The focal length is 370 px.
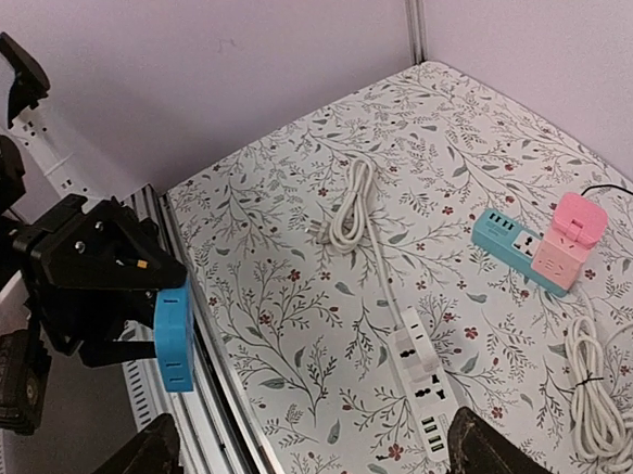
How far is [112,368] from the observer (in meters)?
0.494

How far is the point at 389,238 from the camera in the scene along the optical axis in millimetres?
533

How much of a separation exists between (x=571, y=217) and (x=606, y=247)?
15.6cm

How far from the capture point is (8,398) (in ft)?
0.399

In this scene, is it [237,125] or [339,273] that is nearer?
[339,273]

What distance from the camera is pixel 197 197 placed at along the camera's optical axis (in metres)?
0.688

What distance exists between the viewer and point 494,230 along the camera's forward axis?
46.2 cm

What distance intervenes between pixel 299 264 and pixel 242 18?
484 mm

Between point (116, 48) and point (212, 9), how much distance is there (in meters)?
0.190

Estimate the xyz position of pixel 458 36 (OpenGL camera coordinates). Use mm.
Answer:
(318, 447, -702)

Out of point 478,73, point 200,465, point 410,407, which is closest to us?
point 410,407

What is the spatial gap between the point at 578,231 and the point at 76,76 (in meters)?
0.808

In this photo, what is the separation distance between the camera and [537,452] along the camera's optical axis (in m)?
0.309

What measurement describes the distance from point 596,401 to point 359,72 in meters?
0.812

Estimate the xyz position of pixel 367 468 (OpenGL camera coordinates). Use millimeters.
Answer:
(57, -253, -350)

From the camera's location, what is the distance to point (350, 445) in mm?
370

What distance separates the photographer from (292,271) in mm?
533

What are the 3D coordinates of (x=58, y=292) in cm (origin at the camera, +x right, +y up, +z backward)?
(-15.1, -3.2, -17.8)

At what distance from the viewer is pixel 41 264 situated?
0.512 feet

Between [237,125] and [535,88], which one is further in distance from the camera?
[237,125]

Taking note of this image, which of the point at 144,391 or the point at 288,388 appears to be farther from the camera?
the point at 144,391

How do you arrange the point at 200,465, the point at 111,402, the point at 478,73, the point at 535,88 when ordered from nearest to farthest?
the point at 200,465 → the point at 111,402 → the point at 535,88 → the point at 478,73

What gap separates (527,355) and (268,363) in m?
0.324
